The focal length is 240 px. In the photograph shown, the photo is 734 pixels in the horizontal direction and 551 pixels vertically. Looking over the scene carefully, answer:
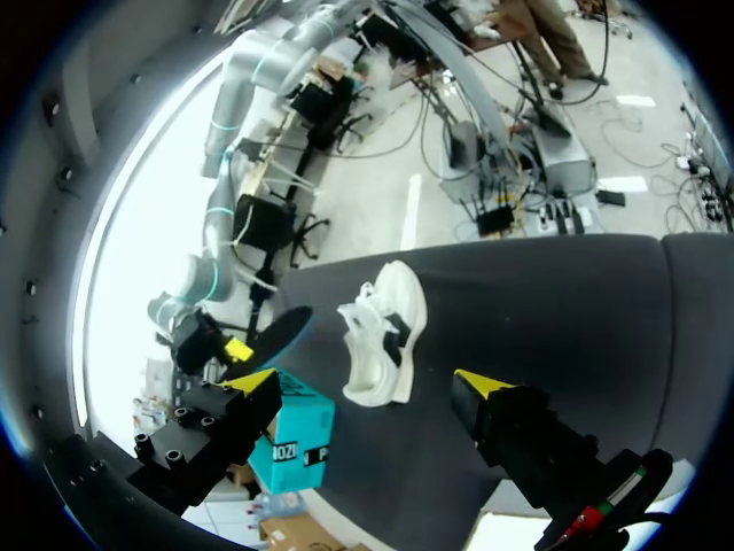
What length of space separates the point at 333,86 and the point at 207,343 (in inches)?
141.71

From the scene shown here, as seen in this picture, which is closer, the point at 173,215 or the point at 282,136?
the point at 173,215

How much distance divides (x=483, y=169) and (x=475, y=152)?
0.106 m

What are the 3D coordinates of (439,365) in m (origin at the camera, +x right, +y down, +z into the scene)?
(0.130, 0.151, 0.407)

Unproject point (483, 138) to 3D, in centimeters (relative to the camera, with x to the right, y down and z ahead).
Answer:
(61.2, -76.0, 101.4)

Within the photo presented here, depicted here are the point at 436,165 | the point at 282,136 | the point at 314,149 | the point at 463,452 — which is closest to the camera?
the point at 463,452

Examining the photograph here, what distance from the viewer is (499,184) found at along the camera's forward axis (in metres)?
1.022

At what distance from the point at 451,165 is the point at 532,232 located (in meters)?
0.506

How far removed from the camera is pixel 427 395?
0.404 meters

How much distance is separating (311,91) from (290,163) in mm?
1350

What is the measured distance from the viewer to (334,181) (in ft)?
8.700

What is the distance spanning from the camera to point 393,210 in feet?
5.869

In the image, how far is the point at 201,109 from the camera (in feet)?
7.399

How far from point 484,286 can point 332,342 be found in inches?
16.54

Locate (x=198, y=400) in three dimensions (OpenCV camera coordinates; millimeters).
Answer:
(-60, 42, 64)

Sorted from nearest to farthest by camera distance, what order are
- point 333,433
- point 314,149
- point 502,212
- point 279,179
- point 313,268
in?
point 333,433 → point 313,268 → point 502,212 → point 279,179 → point 314,149

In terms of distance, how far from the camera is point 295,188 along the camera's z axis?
139.06 inches

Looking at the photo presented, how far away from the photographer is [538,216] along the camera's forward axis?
87.5 centimetres

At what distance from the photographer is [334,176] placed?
2701 mm

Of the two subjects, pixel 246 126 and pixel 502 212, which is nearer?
pixel 502 212

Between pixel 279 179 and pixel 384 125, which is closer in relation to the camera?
pixel 384 125

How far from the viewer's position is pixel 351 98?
297.4 centimetres

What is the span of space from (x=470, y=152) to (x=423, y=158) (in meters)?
0.813
